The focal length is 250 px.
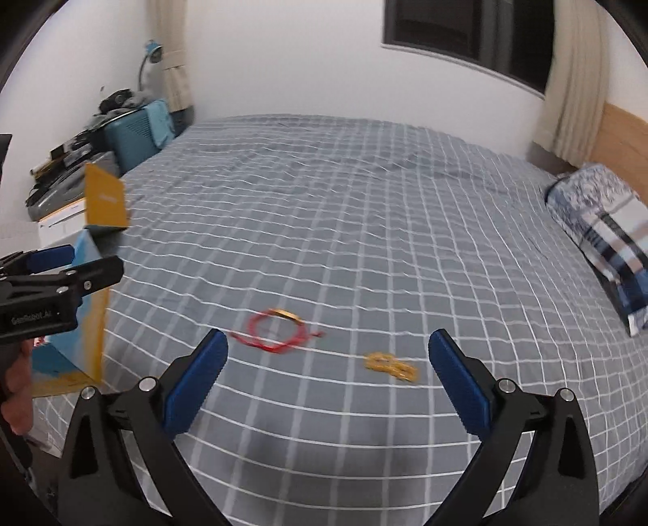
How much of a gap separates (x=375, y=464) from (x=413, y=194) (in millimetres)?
615

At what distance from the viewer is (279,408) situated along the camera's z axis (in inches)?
9.05

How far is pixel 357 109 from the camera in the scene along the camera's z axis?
934mm

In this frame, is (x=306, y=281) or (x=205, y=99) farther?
(x=205, y=99)

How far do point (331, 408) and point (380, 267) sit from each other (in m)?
0.235

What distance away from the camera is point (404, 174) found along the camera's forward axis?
715 mm

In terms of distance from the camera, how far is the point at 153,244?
41.4cm

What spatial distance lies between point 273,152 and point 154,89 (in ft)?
2.843

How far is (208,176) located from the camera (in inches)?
26.25

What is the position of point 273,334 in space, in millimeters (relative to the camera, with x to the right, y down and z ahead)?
(-70, 86, 293)

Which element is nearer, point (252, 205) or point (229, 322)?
point (229, 322)

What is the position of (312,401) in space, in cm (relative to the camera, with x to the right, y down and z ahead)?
(-2.0, 14.7, 23.9)

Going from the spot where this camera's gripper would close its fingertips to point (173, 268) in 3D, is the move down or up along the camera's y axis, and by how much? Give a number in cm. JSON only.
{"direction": "up", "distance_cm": 2.8}

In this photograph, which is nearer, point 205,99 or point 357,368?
point 357,368

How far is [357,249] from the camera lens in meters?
0.430

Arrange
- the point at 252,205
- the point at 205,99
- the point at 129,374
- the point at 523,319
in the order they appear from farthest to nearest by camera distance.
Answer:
the point at 205,99 > the point at 252,205 > the point at 523,319 > the point at 129,374

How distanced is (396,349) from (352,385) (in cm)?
7.2

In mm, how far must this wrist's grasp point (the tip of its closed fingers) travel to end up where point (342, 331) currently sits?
184

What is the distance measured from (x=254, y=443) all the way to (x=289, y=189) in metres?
0.560

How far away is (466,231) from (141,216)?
79.4 cm

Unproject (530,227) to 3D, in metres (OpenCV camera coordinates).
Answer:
(0.584, -0.107, 0.555)

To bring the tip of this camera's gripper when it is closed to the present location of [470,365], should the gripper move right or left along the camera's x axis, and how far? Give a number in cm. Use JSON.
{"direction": "right", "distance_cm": 5.0}

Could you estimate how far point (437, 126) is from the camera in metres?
0.905

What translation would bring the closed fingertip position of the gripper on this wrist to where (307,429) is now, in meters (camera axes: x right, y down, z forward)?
(-0.025, 0.133, 0.086)

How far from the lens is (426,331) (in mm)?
306

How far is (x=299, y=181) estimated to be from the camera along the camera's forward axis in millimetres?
644

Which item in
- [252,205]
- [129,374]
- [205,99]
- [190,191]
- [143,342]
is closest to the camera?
[129,374]
